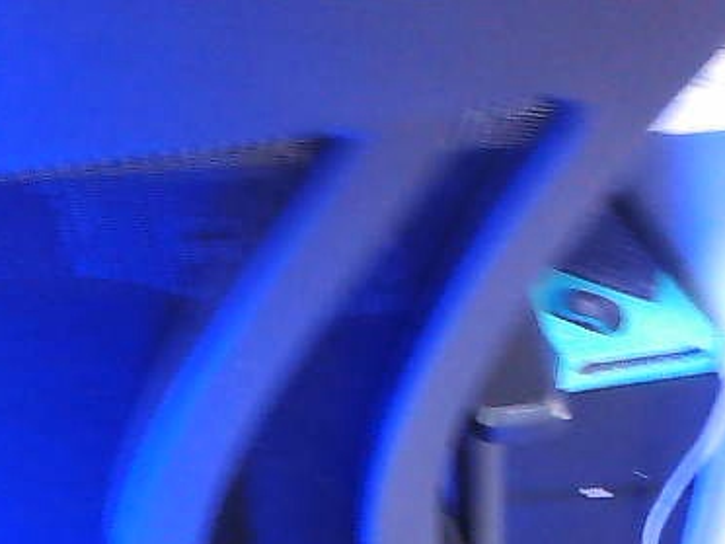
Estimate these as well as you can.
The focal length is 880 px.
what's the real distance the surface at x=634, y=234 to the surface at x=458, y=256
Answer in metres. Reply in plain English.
That's roughly 0.837 m.
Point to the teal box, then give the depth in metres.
x=616, y=324, 0.910 m
